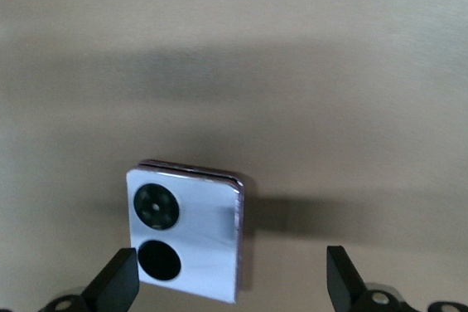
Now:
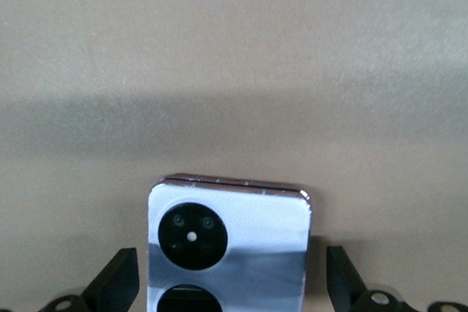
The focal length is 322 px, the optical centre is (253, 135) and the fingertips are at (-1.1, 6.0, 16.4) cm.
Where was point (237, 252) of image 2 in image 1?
[186, 220]
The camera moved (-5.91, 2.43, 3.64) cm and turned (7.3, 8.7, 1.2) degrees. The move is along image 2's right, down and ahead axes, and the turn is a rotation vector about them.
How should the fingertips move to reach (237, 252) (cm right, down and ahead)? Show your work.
In image 1: (186, 220)
Lens distortion: small
With the camera's turn undone = (186, 220) rotated by (-7.3, -8.7, -1.2) degrees = (131, 273)
Shift in x = 131 - 237 = -106 px
Pixels from centre = 131 - 253 = -122 px
Depth = (focal length * move right - pixels from centre * move ahead) / shift = (322 * (-5.91) - (-122) * 3.64) / (-106) = (-1903.02 - (-444.08)) / (-106) = -1458.94 / (-106) = 13.8 cm
Right of the camera = (x - centre x) * depth / focal length = (237 - 253) * 13.8 / 322 = -0.7 cm
Down from the camera = (y - centre y) * depth / focal length = (252 - 135) * 13.8 / 322 = 5.0 cm
Offset = (right, down, depth) - fingertips = (-0.7, 5.0, 13.8) - (-1.1, 6.0, 16.4) = (0.4, -1.0, -2.6) cm
Between the fingers? maybe
